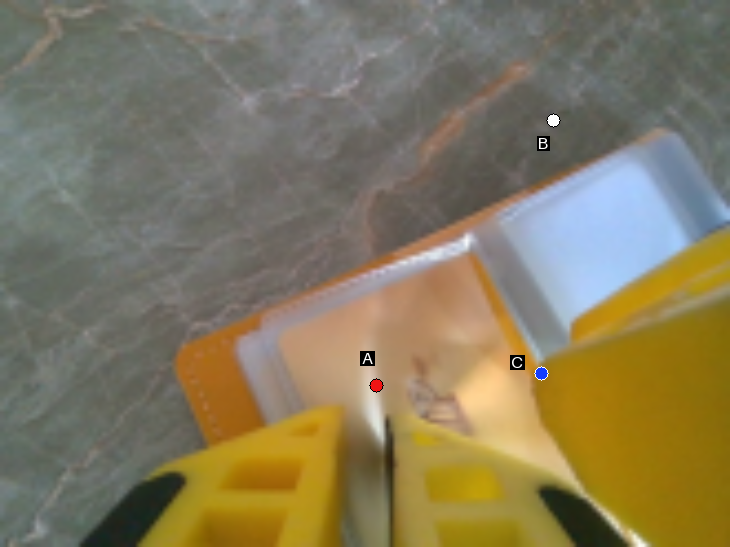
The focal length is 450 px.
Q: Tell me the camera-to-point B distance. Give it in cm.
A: 14.0cm.
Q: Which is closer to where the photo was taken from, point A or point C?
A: Point C.
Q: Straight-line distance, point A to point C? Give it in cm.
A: 4.8cm.
